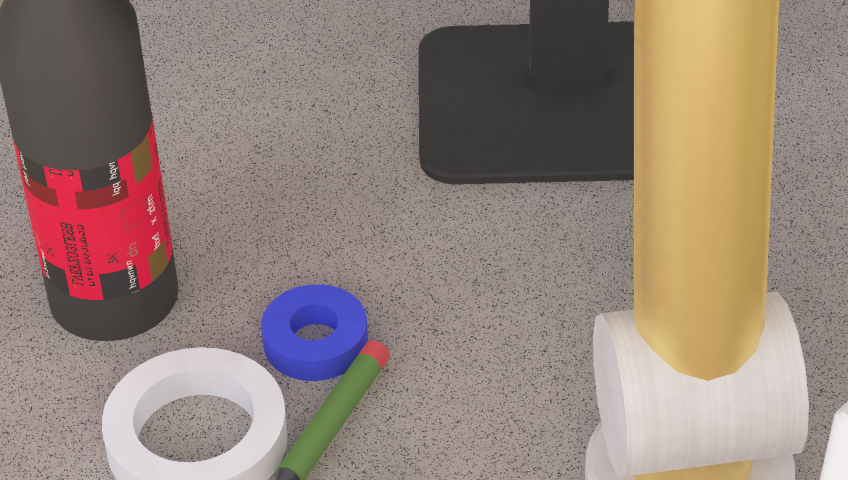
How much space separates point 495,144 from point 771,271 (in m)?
0.222

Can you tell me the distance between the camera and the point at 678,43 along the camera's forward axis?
107.7 cm

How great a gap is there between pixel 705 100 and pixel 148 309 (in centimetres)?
47.3

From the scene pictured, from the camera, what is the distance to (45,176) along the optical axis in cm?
131.9

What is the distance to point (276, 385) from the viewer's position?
1.354m

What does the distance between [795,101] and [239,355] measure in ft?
1.553

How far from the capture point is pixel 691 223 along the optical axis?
1135mm

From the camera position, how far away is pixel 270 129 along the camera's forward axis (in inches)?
61.59

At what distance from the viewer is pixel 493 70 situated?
5.216 feet

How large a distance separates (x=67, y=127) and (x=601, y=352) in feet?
1.140

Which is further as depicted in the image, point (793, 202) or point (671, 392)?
point (793, 202)

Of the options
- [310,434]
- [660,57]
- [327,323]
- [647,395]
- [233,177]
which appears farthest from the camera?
[233,177]

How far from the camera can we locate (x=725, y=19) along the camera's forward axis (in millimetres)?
1066

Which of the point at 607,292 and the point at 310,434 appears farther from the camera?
the point at 607,292

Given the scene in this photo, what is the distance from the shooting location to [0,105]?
1592 millimetres

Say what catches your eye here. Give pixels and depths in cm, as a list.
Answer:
- monitor (529,98): 156.6 cm

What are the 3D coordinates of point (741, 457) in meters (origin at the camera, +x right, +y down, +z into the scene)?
(0.182, 0.124, 1.220)

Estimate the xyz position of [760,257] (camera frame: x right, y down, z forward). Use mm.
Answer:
(184, 10, 1163)
